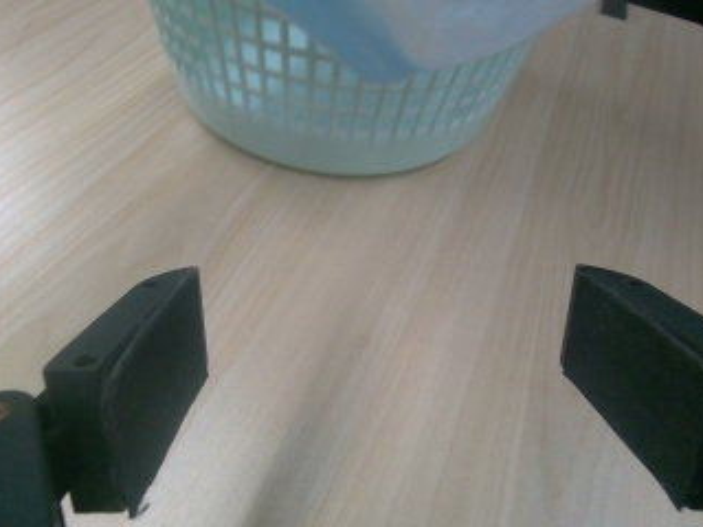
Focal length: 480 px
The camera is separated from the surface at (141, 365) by 7.3 centimetres.
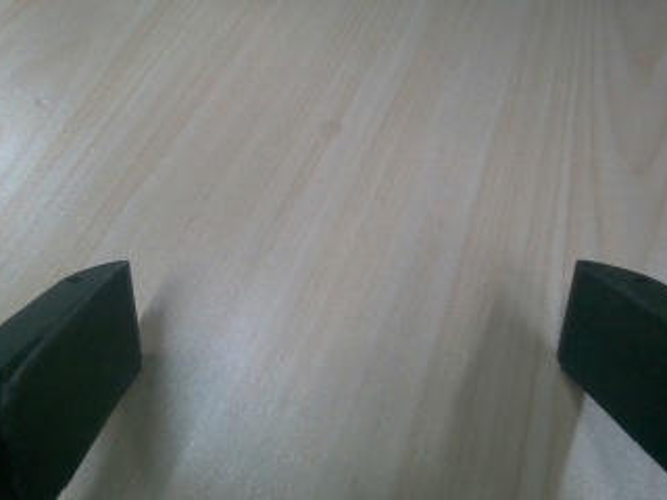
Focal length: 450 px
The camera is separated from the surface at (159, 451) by 8.9 centimetres.
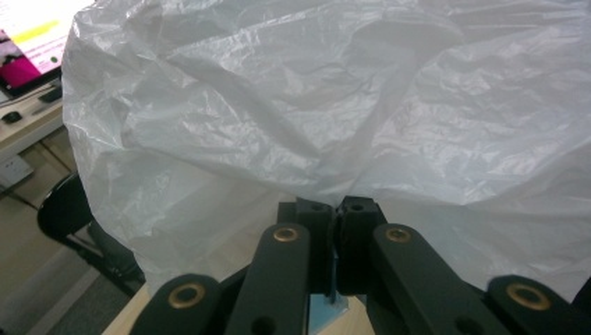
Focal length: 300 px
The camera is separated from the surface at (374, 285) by 7.7 centimetres.
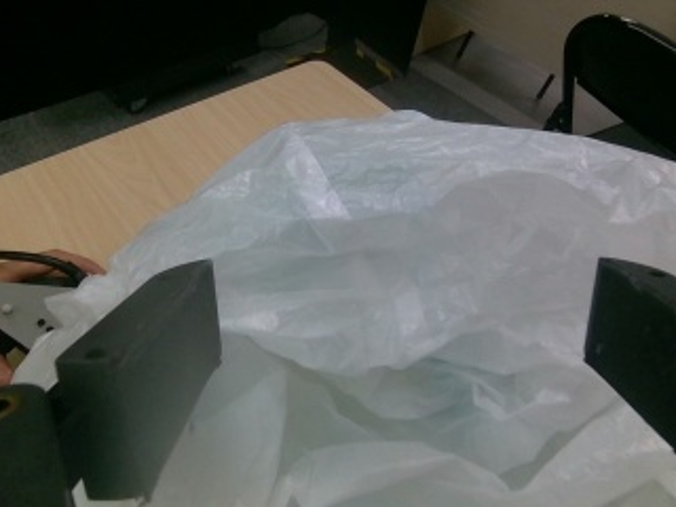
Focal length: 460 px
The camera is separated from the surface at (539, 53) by 153.4 centimetres.
